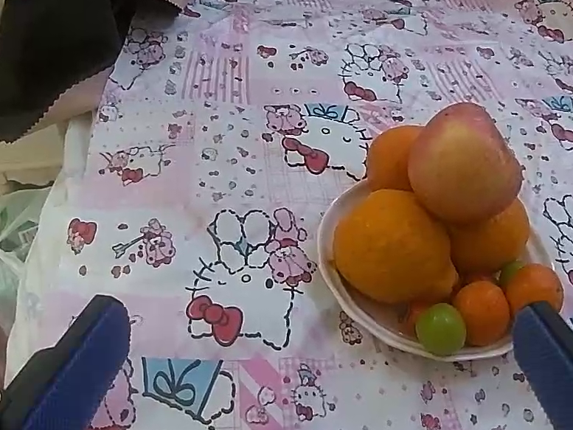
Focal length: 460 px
The breadth of the red-yellow apple is about 7.1 cm.
Of the two, the pink cartoon-cat sheet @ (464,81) and the white bowl, the one nearest the camera is the white bowl.
